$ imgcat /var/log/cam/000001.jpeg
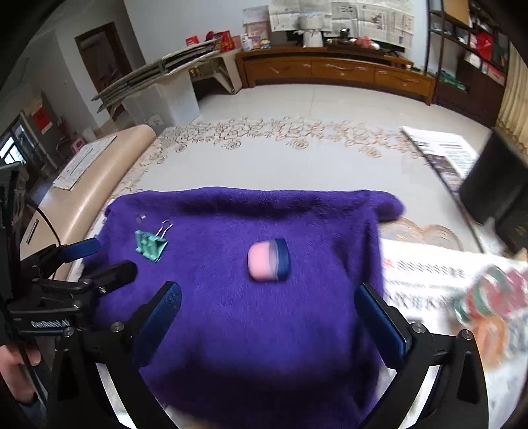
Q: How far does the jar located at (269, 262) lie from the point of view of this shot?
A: 16.4 cm.
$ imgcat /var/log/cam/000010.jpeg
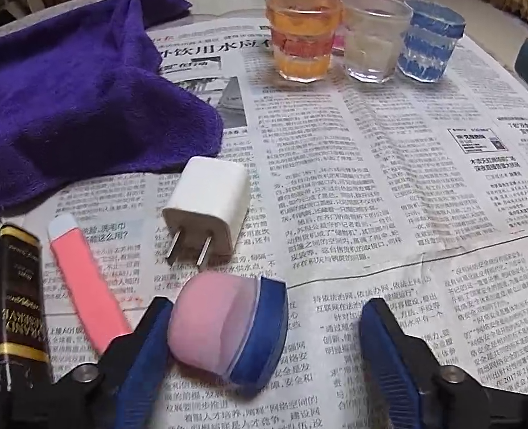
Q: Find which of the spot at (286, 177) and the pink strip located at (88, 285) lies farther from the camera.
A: The spot at (286, 177).
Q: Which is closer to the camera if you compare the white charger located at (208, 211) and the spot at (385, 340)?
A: The spot at (385, 340).
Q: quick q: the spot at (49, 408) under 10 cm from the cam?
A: Yes.
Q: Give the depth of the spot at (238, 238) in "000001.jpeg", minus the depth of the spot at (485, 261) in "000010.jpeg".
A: 7.1 cm.
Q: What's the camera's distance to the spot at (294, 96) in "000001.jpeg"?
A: 132.7 cm.
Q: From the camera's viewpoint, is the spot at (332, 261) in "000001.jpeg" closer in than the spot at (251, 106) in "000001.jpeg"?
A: Yes.
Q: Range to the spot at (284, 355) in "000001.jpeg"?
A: 13.6 cm.
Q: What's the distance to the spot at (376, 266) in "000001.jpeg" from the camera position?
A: 13.5 cm.
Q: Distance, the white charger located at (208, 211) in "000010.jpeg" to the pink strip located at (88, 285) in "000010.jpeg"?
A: 5.3 cm.
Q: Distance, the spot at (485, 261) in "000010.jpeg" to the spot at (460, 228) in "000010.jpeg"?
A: 1.9 cm.
